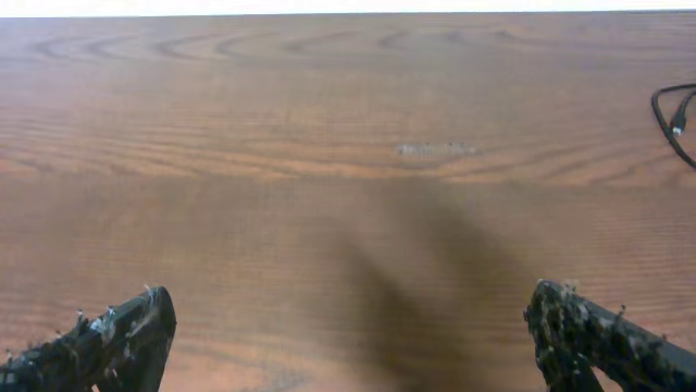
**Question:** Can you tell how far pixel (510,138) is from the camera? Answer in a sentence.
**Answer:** Pixel (510,138) sits 37.6 cm from the camera.

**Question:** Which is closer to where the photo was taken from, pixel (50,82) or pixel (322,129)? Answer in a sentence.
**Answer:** Weighing pixel (50,82) against pixel (322,129) for camera distance, the nearer is pixel (322,129).

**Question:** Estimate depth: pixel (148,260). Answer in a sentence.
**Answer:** The depth of pixel (148,260) is 30.5 cm.

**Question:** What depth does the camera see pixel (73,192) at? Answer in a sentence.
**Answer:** By my estimate, pixel (73,192) is 35.5 cm from the camera.

